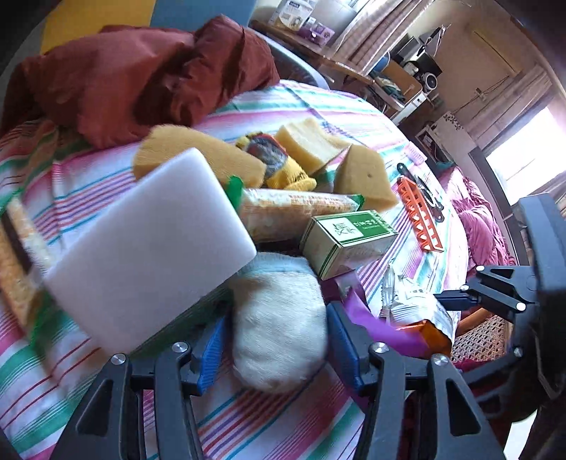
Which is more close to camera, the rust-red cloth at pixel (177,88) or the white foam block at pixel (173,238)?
The white foam block

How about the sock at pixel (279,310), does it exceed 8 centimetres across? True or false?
False

